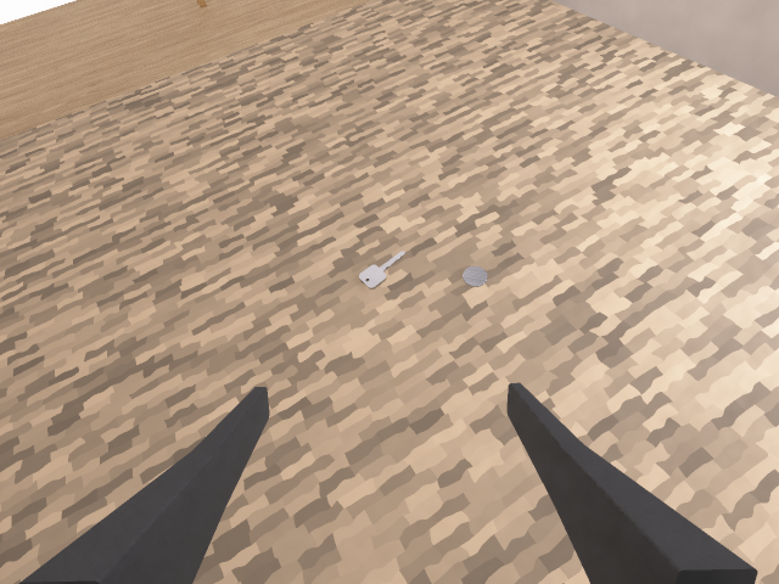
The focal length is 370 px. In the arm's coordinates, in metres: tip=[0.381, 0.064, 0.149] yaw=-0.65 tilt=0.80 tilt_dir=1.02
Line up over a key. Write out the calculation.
Key: pixel (377, 273)
Where the gripper would land, going straight down: (412, 464)
Offset right in the image ≈ -0.027 m
Offset up in the image ≈ 0.179 m
Image right, in the arm's axes = (cos(yaw), sin(yaw)) = (cos(-0.65), sin(-0.65)) = (0.796, -0.605)
Image up, in the arm's axes = (-sin(yaw), cos(yaw)) = (0.605, 0.796)
Move = offset right × image right + offset up × image up = -0.027 × (0.796, -0.605) + 0.179 × (0.605, 0.796) = (0.087, 0.159) m
New position = tip + move = (0.381, 0.064) + (0.087, 0.159) = (0.468, 0.223) m
Distance to move = √(0.087² + 0.159²) = 0.181 m
Lined up before the move (within 0.02 m)? 0.181 ≥ 0.02, so no
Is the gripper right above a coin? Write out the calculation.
Coin: pixel (475, 276)
Where the gripper would land, going straight down: (412, 464)
Offset right in the image ≈ 0.070 m
Offset up in the image ≈ 0.169 m
Image right, in the arm's axes = (cos(yaw), sin(yaw)) = (cos(-0.65), sin(-0.65)) = (0.796, -0.605)
Image up, in the arm's axes = (-sin(yaw), cos(yaw)) = (0.605, 0.796)
Move = offset right × image right + offset up × image up = 0.070 × (0.796, -0.605) + 0.169 × (0.605, 0.796) = (0.158, 0.092) m
New position = tip + move = (0.381, 0.064) + (0.158, 0.092) = (0.539, 0.156) m
Distance to move = √(0.158² + 0.092²) = 0.183 m
Lined up (within 0.02 m)? 0.183 ≥ 0.02, so no
